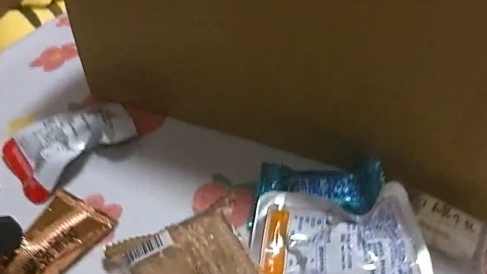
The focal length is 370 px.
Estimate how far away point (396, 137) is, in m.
0.162
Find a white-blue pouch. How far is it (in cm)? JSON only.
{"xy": [354, 262], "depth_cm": 14.5}
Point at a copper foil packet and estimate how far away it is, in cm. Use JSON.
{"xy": [51, 247], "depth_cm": 16.0}
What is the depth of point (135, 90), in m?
0.233
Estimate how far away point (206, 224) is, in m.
0.149
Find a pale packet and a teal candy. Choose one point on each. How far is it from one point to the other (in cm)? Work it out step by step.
Pale packet: pixel (456, 231), depth ≈ 14.9 cm
Teal candy: pixel (322, 183), depth ≈ 17.3 cm
Difference in the image plane ≈ 6.8 cm
Depth difference = 17.3 - 14.9 = 2.4 cm
Total distance = √(difference in the image plane² + depth difference²) = √(6.8² + 2.4²) = 7.2 cm
